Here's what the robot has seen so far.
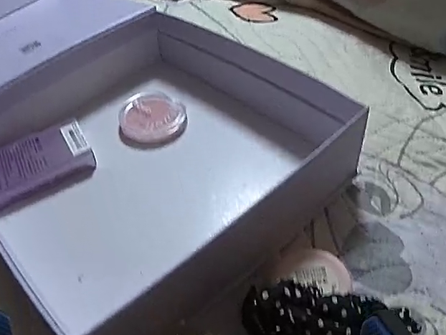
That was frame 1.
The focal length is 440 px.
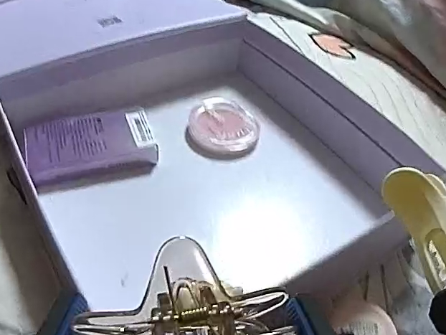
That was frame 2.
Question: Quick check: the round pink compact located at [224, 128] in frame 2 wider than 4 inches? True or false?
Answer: false

